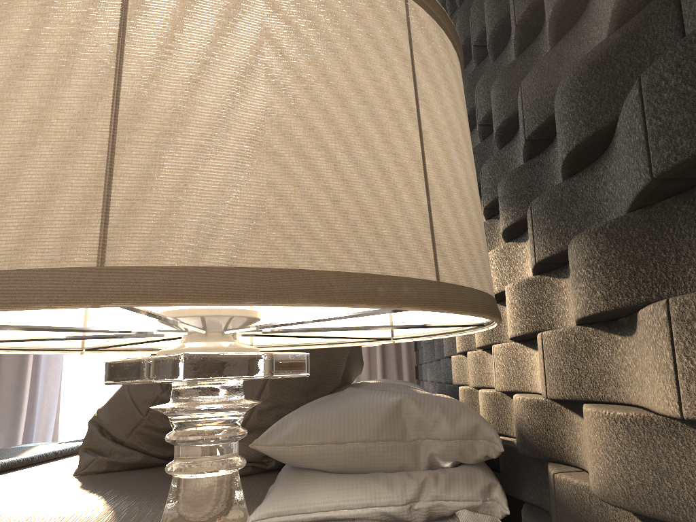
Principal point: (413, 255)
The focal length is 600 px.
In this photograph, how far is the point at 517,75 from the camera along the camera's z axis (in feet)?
3.51

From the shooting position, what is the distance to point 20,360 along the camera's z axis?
3889mm

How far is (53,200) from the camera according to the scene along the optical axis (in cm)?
27

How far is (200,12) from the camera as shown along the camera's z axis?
304 mm

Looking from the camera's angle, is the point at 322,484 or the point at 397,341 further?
the point at 322,484

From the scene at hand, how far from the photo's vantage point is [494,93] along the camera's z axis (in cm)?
116

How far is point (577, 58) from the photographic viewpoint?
2.60 ft

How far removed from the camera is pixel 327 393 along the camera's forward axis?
1.54 meters

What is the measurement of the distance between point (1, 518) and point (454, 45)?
1262 mm

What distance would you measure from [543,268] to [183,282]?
0.74 m

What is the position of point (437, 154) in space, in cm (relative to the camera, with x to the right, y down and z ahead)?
(2, -6, 38)

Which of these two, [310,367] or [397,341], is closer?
[397,341]

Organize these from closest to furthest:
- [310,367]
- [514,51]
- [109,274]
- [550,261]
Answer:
[109,274] → [550,261] → [514,51] → [310,367]

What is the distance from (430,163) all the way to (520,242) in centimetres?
80

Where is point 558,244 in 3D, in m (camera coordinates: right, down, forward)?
(0.20, -0.01, 0.83)

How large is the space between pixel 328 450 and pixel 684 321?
81 cm

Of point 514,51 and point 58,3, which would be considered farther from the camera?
point 514,51

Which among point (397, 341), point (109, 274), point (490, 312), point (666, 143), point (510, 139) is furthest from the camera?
point (510, 139)

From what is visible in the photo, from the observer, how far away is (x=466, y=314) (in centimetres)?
36

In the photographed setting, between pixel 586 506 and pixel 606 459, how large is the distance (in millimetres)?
160

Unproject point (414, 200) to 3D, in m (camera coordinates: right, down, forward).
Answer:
(0.00, -0.03, 0.35)

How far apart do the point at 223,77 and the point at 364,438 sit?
94 cm

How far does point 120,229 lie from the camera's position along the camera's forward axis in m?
0.27
